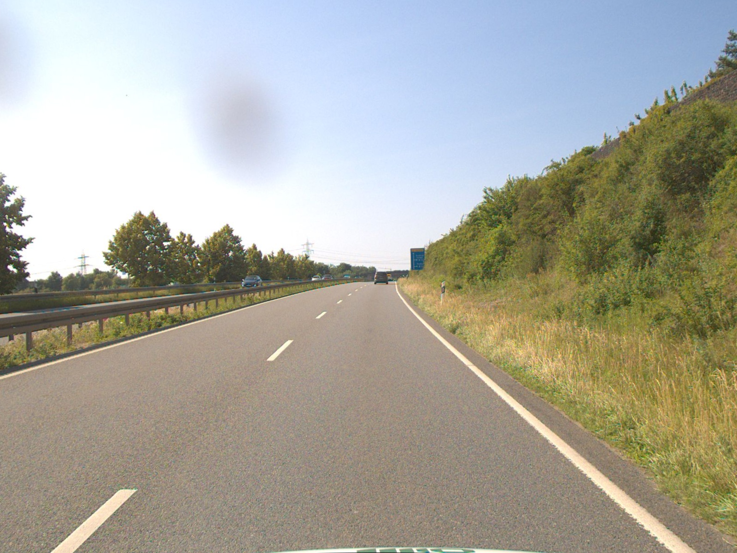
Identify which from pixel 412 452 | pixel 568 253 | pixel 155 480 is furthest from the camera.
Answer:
pixel 568 253

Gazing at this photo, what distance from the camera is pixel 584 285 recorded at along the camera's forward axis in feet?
73.4

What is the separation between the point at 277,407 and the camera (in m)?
8.66

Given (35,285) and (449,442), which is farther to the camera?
(35,285)

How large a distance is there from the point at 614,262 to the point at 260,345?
9566mm

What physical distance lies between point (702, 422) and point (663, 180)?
630 inches

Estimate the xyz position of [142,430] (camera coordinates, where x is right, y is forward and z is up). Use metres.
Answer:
(-2.23, 7.39, -1.45)

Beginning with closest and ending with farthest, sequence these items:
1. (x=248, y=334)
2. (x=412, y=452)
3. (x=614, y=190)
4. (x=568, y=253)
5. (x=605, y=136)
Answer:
(x=412, y=452) → (x=248, y=334) → (x=568, y=253) → (x=614, y=190) → (x=605, y=136)

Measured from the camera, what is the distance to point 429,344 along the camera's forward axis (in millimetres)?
16325

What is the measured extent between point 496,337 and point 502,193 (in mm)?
26533

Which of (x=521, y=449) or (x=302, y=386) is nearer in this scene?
(x=521, y=449)

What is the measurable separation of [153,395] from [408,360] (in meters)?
5.30

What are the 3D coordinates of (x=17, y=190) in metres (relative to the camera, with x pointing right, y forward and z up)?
(-19.00, 40.46, 4.43)

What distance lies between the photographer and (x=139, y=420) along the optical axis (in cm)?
783

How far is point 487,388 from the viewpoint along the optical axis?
10188 mm

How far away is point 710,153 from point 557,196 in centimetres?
1214

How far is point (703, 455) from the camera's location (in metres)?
5.48

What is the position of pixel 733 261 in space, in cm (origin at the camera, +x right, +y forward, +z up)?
(644, 1307, 25)

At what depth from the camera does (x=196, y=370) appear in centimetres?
1185

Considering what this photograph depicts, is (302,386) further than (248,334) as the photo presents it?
No

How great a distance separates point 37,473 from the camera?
5.75 metres

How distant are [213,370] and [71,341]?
19.1ft

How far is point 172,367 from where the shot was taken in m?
12.1
